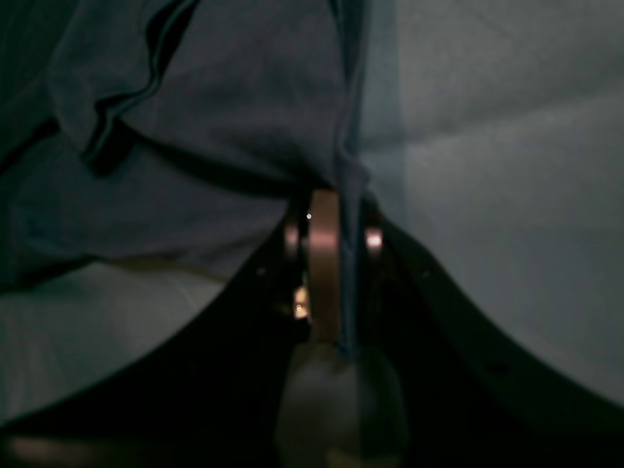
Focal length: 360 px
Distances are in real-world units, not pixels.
Q1. Determine the distance from the spot at pixel (429, 225) to the spot at pixel (579, 30).
A1. Close to 6.8cm.

Q2. which of the spot at pixel (623, 92) and the spot at pixel (505, 357) does the camera see from farther away
A2. The spot at pixel (623, 92) is more distant.

Q3. Please determine how far apart the spot at pixel (623, 92) and the spot at pixel (583, 348) are.
A3. Around 7.2cm, point to point.

Q4. Which is the closer of the two, the spot at pixel (607, 153) or the spot at pixel (429, 225)?
A4. the spot at pixel (607, 153)

Q5. Distance of the spot at pixel (505, 357) relative to the spot at pixel (607, 153)?
A5. They're about 7.4cm apart.

Q6. Distance of the spot at pixel (579, 30) from the lens?
A6. 9.1cm, roughly.

